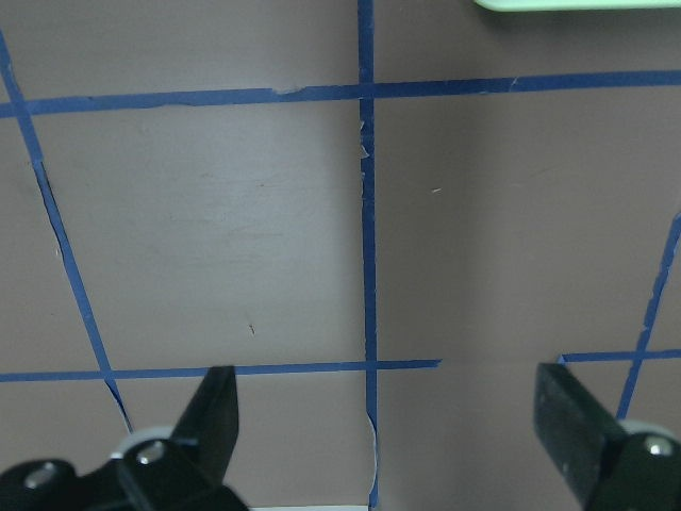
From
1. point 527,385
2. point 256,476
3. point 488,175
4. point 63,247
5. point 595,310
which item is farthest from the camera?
point 256,476

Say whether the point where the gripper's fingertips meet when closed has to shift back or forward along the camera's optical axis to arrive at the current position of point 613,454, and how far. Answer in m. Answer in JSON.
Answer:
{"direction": "back", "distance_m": 0.055}

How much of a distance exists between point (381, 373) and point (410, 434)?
0.084m

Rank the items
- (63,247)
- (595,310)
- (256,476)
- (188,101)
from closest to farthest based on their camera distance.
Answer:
(188,101) → (63,247) → (595,310) → (256,476)

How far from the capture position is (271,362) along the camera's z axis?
1.463 feet

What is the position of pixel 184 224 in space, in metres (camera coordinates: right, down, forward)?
(-0.126, -0.023, 0.382)

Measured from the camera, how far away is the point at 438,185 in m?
0.371

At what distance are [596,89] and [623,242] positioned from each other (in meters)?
0.126

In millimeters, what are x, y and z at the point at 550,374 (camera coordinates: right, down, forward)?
(54, 32, 134)

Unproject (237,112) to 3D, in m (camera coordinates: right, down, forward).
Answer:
(-0.077, -0.098, 0.345)

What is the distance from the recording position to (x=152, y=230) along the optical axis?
1.263ft

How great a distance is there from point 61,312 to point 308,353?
212mm

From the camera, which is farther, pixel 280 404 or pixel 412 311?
pixel 280 404

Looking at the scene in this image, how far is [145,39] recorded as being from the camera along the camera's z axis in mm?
324

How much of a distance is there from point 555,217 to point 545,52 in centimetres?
12.2

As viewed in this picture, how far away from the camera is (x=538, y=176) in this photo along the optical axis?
1.208ft

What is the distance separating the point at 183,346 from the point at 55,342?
0.367ft

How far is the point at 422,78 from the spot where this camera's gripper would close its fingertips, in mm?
240

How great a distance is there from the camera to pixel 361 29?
0.322 metres

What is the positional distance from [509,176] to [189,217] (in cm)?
24.2

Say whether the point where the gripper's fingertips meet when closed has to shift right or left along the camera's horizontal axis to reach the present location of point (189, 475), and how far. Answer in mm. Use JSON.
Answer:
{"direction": "left", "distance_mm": 40}

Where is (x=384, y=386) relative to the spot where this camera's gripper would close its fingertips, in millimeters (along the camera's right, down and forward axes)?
(21, 84, 302)

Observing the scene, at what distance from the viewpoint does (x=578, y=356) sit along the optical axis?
1.461 ft

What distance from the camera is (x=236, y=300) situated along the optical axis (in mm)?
415

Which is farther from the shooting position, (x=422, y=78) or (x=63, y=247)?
(x=63, y=247)

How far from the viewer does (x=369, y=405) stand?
471mm
